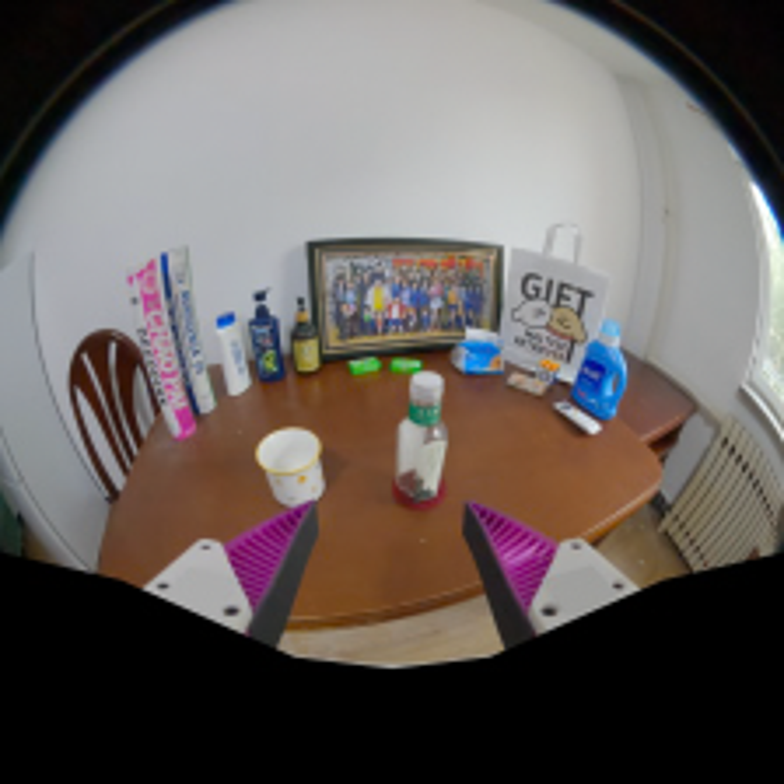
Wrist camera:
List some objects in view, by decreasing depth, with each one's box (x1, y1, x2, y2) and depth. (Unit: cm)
1. framed group photo: [308, 238, 504, 360], 84.4 cm
2. green object: [388, 357, 424, 374], 80.5 cm
3. green object: [350, 357, 382, 374], 80.2 cm
4. blue tissue pack: [452, 329, 504, 374], 79.9 cm
5. brown glass bottle: [290, 298, 322, 374], 76.1 cm
6. white gift bag: [500, 224, 609, 382], 74.6 cm
7. dark blue pump bottle: [248, 290, 284, 382], 67.7 cm
8. white bottle: [217, 312, 252, 396], 65.4 cm
9. blue detergent bottle: [570, 318, 626, 420], 62.9 cm
10. white cup: [256, 427, 326, 508], 46.0 cm
11. clear glass bottle: [396, 371, 448, 504], 36.3 cm

